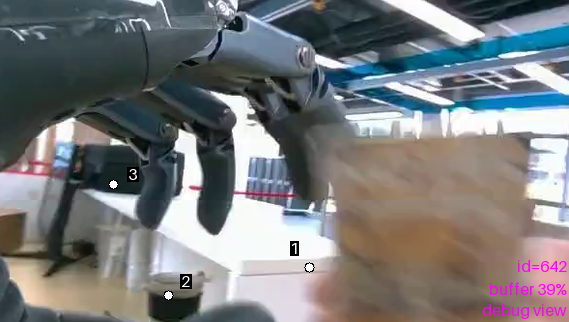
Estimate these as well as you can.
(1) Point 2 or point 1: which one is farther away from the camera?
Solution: Point 2
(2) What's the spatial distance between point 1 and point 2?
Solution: Approx. 12.0 inches
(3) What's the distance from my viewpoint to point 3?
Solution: Approx. 37.4 inches
